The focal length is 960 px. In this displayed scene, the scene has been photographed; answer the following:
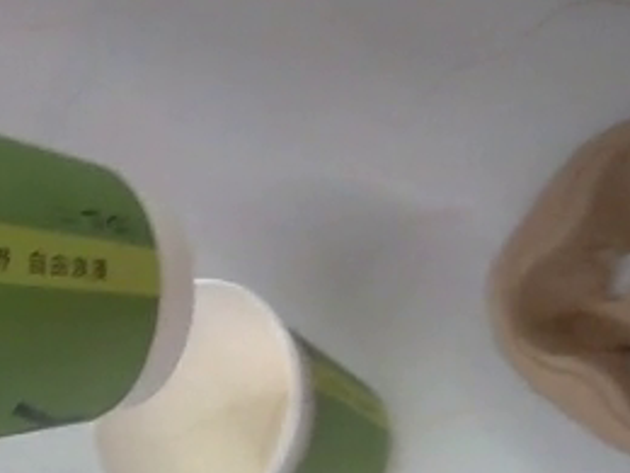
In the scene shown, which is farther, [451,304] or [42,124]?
[42,124]

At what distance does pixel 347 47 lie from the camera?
1.580 feet

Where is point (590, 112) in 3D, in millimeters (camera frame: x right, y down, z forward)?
(109, -49, 408)

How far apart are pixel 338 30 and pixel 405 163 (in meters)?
0.09

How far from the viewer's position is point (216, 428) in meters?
0.39

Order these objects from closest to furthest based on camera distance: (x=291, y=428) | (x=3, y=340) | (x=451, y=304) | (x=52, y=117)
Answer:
1. (x=3, y=340)
2. (x=291, y=428)
3. (x=451, y=304)
4. (x=52, y=117)

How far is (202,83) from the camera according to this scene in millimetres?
522

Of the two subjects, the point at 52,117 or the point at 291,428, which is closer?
the point at 291,428

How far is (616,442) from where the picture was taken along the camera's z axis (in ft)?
1.02

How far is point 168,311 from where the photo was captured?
0.717 ft

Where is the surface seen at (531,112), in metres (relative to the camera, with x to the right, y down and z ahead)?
(0.089, -0.051, 0.421)

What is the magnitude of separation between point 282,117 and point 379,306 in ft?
0.39

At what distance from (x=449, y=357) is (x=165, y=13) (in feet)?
0.91

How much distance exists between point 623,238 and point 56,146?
1.107 feet

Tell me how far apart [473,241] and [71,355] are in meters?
0.25

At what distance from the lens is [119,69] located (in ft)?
1.84

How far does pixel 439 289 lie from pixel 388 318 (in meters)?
0.03

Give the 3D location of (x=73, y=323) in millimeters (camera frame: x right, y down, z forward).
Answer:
(-50, 18, 194)

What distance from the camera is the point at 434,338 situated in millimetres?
405

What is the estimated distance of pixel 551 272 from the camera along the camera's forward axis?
35.3cm

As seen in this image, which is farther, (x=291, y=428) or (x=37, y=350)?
(x=291, y=428)

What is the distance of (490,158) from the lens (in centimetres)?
42.3

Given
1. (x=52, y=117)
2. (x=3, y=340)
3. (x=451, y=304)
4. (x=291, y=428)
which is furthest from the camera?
(x=52, y=117)
